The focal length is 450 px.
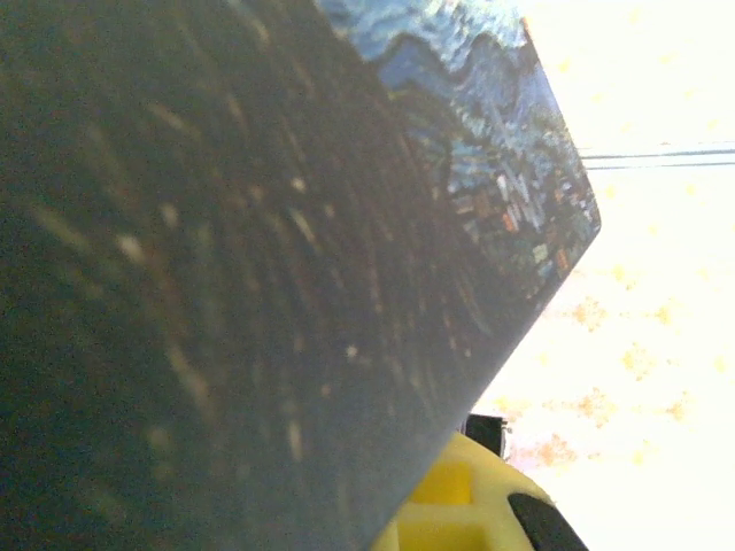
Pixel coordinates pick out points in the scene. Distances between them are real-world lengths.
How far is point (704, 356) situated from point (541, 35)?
51.9 centimetres

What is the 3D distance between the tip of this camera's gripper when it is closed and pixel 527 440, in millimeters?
666

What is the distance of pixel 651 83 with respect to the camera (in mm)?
620

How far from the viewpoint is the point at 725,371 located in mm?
653

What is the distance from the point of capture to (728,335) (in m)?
0.666

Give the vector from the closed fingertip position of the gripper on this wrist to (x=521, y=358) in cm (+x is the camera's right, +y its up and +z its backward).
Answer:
(25.2, -9.5, -61.9)

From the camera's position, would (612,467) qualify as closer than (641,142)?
Yes

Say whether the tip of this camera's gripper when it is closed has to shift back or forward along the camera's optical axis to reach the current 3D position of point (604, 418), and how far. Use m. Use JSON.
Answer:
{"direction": "forward", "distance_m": 0.571}

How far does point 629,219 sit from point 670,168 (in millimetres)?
115

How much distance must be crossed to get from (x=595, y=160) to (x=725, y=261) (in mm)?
252

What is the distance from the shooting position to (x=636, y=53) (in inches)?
22.68

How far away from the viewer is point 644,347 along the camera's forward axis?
684 mm

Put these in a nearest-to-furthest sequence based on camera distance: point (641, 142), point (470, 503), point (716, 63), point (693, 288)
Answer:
point (470, 503) → point (716, 63) → point (693, 288) → point (641, 142)

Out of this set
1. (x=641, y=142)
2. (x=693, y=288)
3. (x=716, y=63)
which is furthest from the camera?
(x=641, y=142)

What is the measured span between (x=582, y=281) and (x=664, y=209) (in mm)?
184

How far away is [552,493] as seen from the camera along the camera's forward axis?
64.7cm

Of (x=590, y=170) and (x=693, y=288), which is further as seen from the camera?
(x=590, y=170)

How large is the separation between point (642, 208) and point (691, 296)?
0.161 meters

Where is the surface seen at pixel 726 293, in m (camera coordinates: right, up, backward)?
(0.558, -0.025, -0.685)

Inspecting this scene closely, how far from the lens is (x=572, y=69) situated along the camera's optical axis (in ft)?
1.996

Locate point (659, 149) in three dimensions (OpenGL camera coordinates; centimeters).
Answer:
(49.2, 21.0, -73.9)

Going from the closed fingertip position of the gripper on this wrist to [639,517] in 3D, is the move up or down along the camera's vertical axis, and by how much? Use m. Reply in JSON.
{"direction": "down", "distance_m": 0.299}

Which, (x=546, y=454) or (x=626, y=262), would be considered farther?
(x=626, y=262)

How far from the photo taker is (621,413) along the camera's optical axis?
0.662m

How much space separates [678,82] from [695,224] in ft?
0.779

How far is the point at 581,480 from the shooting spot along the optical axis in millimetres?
645

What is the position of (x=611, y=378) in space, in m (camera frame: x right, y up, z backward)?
(0.378, -0.154, -0.679)
